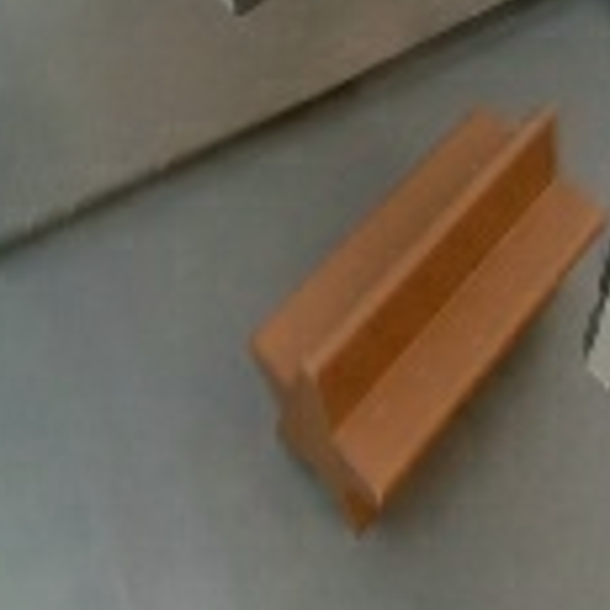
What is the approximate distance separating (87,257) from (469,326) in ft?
0.449

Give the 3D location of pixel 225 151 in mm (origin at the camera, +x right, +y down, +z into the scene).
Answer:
(-29, -43, 313)

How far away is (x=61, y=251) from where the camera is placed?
29.5 cm

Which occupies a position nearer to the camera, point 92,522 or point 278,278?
point 92,522

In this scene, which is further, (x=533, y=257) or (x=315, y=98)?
(x=315, y=98)

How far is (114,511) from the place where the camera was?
0.825ft

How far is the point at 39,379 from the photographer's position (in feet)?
0.896

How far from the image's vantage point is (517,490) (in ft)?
0.814

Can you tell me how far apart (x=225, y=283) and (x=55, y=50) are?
8.1cm

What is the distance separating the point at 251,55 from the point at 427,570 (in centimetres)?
15.1

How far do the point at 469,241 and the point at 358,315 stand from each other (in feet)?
0.137

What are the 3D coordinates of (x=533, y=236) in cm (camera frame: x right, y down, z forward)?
(6.9, -1.6, 24.6)

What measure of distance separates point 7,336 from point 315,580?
0.120 m

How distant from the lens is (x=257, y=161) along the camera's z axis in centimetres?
30.9

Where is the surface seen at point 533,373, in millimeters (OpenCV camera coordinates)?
(74, 17, 265)

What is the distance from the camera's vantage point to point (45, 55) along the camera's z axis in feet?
0.930

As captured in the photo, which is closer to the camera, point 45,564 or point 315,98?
point 45,564

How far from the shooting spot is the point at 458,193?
255 mm

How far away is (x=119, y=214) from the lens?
0.988 ft

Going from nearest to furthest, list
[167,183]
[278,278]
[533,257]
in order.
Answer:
[533,257], [278,278], [167,183]

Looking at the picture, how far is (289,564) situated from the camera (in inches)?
9.50

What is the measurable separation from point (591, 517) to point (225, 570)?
0.109 meters

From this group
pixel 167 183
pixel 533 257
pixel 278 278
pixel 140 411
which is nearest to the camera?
pixel 533 257
